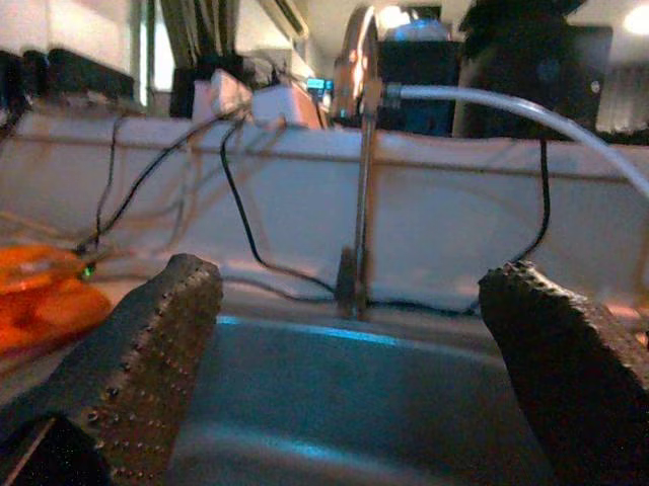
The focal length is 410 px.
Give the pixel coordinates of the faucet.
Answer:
(366, 154)

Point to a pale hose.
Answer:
[530,109]

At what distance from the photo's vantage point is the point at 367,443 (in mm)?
464

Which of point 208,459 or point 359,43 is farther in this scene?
point 208,459

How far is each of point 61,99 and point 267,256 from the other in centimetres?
33.8

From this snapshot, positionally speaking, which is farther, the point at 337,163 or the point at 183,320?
the point at 337,163

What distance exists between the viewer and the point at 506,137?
1.675ft

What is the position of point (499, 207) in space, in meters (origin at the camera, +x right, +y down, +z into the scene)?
(0.215, -0.038, 0.493)

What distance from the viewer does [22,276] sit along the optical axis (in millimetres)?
420

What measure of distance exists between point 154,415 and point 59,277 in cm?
41.4

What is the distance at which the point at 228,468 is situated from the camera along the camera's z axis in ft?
1.51

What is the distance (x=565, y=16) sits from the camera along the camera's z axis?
0.53m

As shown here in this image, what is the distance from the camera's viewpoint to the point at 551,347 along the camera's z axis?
76 mm

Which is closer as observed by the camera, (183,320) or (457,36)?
(183,320)

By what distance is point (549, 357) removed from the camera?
7.6 cm

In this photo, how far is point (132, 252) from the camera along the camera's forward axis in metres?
0.60

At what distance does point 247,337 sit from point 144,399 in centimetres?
43.3

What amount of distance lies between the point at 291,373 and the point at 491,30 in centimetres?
52.1

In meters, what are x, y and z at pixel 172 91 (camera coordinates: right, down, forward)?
(-0.225, -0.220, 0.608)
